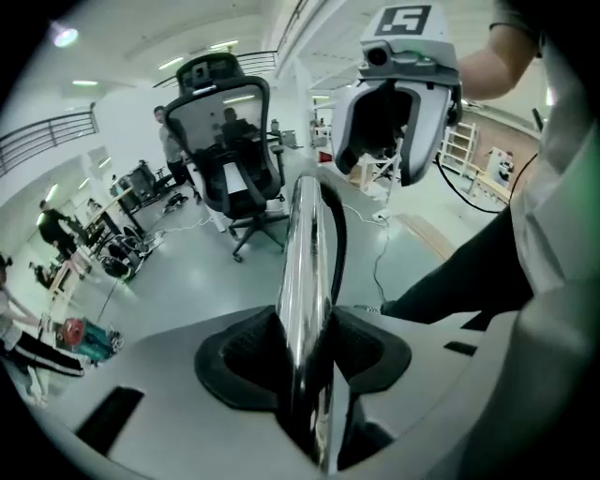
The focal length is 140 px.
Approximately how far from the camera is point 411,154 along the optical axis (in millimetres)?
71

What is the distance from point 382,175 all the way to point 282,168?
2.575 meters

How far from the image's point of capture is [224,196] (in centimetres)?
71.0

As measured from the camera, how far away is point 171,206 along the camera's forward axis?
202.2 cm

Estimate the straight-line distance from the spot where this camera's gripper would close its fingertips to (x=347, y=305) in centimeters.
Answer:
79.3

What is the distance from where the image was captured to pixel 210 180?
2.307ft

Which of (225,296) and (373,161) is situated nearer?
(225,296)

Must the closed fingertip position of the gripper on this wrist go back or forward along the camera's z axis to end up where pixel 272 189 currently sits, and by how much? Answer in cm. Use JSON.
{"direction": "forward", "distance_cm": 69.6}

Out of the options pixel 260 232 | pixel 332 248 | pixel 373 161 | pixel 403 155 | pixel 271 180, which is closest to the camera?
pixel 403 155

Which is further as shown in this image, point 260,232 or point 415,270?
point 260,232

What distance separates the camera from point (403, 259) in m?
0.954

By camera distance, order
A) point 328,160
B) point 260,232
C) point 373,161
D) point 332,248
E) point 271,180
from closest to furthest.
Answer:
point 271,180, point 332,248, point 260,232, point 373,161, point 328,160

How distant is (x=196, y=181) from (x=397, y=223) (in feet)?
6.220

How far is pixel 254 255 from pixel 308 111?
10.482 feet

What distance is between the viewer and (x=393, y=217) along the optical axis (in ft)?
4.316

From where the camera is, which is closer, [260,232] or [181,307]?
[181,307]

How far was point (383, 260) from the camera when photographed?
3.200 feet

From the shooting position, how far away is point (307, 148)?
3076 millimetres

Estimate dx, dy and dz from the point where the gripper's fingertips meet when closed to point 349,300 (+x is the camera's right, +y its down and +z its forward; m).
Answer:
(0.288, 0.325, 0.684)

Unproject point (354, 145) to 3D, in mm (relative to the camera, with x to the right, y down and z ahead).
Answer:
(52, -88, 116)

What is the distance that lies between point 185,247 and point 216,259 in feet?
1.732

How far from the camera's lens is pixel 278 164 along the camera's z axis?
952 mm

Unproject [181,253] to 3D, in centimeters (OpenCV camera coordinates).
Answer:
(-123.6, 16.1, 122.0)

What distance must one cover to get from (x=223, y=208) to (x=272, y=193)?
0.298 meters

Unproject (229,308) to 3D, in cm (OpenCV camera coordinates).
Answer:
(-46.2, 46.1, 81.0)

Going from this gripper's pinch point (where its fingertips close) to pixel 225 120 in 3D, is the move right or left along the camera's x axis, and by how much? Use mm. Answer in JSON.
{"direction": "left", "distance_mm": 339}

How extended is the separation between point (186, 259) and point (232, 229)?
0.554 m
